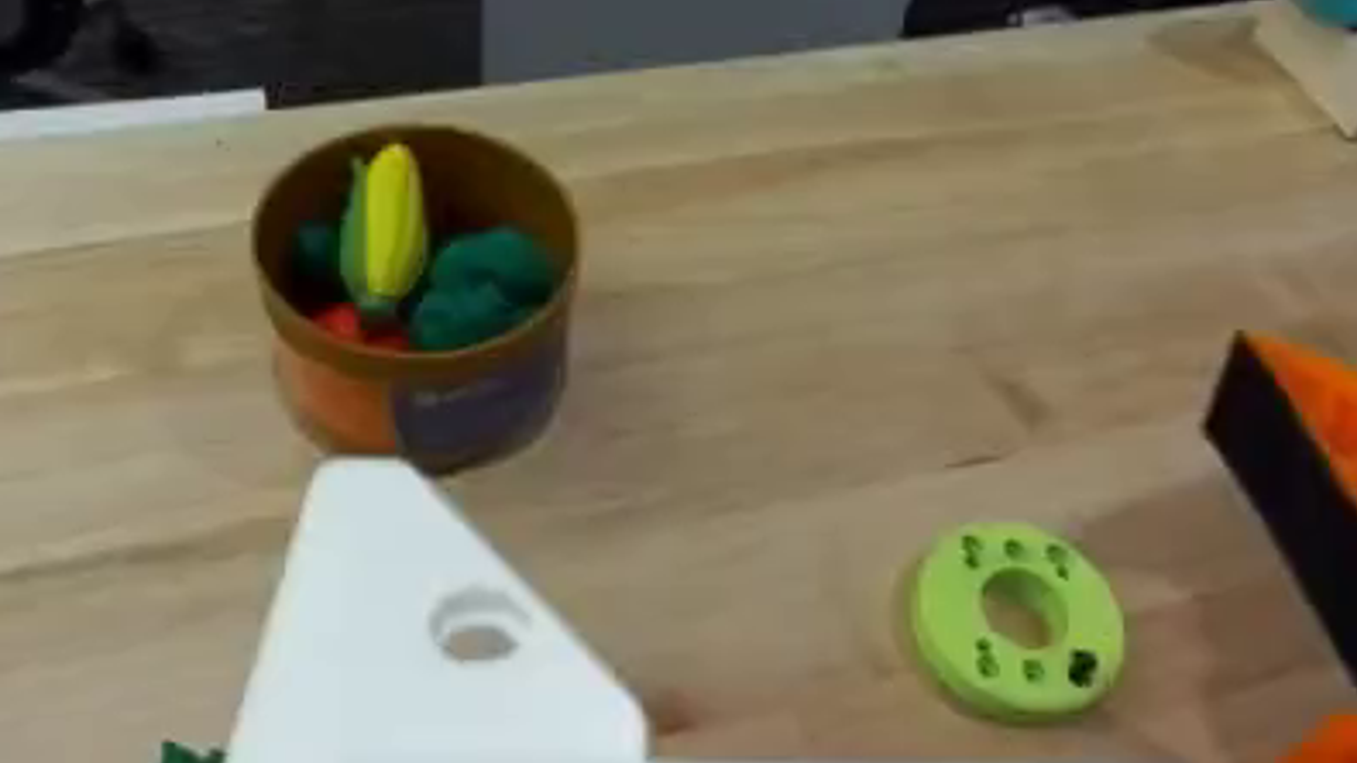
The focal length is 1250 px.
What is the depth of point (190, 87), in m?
2.033
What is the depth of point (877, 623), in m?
0.540
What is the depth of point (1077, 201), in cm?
73.6
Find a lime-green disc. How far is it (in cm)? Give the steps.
Position in the image: (1022, 682)
Endpoints: (912, 622), (1121, 622)
Size in pixels = 1121 - 912 = 209 px
Physical size ≈ 9.0 cm
Distance = focal length · physical size / size in pixels = 1250 · 9.0 / 209 = 53.8 cm
